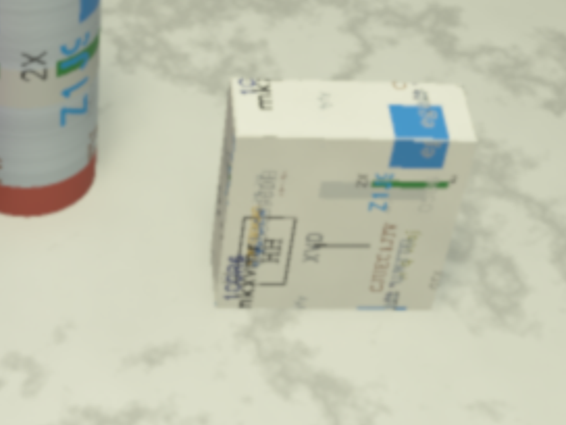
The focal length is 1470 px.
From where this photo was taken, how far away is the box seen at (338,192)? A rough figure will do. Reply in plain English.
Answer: The depth is 47 cm.
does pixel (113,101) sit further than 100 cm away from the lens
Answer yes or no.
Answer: no
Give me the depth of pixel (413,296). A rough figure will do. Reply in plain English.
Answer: 51 cm, roughly.
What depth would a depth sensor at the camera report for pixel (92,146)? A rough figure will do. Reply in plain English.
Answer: 53 cm.
